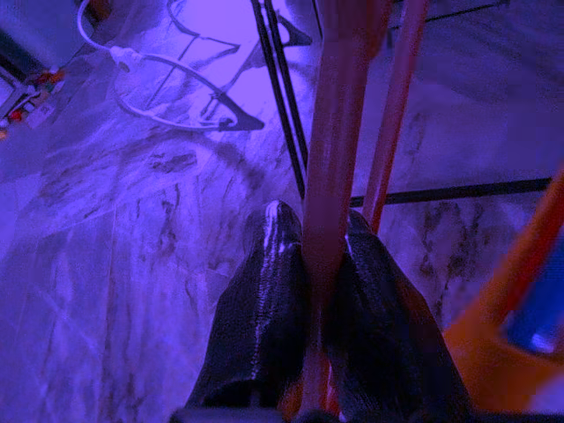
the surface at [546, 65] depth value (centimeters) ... 94
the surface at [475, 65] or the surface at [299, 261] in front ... surface at [299, 261]
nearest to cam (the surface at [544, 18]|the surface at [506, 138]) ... surface at [506, 138]
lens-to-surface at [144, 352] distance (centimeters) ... 88
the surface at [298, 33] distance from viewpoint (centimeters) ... 120
